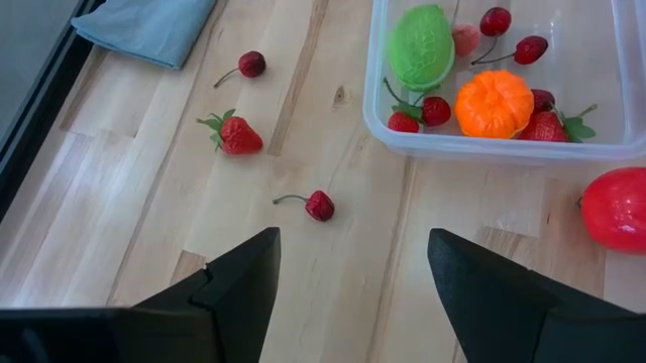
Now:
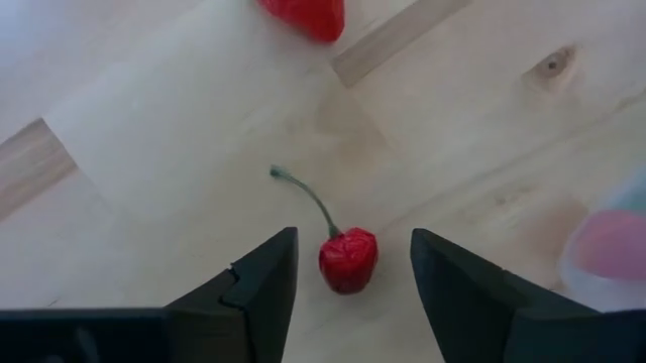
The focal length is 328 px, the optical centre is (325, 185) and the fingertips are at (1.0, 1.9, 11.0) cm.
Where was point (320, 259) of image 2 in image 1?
[308, 211]
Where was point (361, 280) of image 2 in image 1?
[329, 209]
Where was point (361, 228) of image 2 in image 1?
[316, 191]
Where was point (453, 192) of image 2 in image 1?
[342, 158]
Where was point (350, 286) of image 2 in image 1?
[326, 214]
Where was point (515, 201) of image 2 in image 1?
[365, 144]
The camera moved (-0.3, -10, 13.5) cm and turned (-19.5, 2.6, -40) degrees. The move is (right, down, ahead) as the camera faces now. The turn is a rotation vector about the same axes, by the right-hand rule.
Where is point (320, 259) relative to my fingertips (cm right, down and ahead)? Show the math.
Same point in image 1: (308, 211)
Lens distortion: small
With the camera's turn undone = (308, 211) rotated by (19.5, -2.6, 40) degrees = (319, 83)
Disparity in y = 83 − 259 = -176 px
Pixels from centre = 83 − 185 = -102 px
Depth = (focal length × move down − pixels from centre × move ahead) / disparity = (328 × (-10) − (-102) × 13.5) / (-176) = (-3280 − (-1377)) / (-176) = -1903 / (-176) = 10.8 cm
Right of the camera = (x − centre x) × depth / focal length = (320 − 325) × 10.8 / 328 = -0.2 cm
Down from the camera = (y − centre y) × depth / focal length = (259 − 185) × 10.8 / 328 = 2.4 cm
Offset = (right, down, depth) − fingertips = (-0.2, 2.4, 10.8) − (1.0, 1.9, 11.0) = (-1.2, 0.5, -0.2) cm
Would closing now pinch that exact spot? yes
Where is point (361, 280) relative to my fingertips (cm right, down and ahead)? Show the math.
Same point in image 1: (329, 209)
Lens distortion: small
With the camera's turn undone = (329, 209) rotated by (19.5, -2.6, 40) degrees = (337, 96)
Disparity in y = 96 − 280 = -184 px
Pixels from centre = 96 − 185 = -89 px
Depth = (focal length × move down − pixels from centre × move ahead) / disparity = (328 × (-10) − (-89) × 13.5) / (-184) = (-3280 − (-1201.5)) / (-184) = -2078.5 / (-184) = 11.3 cm
Right of the camera = (x − centre x) × depth / focal length = (361 − 325) × 11.3 / 328 = 1.2 cm
Down from the camera = (y − centre y) × depth / focal length = (280 − 185) × 11.3 / 328 = 3.3 cm
Offset = (right, down, depth) − fingertips = (1.2, 3.3, 11.3) − (1.0, 1.9, 11.0) = (0.2, 1.4, 0.3) cm
Would closing now pinch that exact spot? maybe
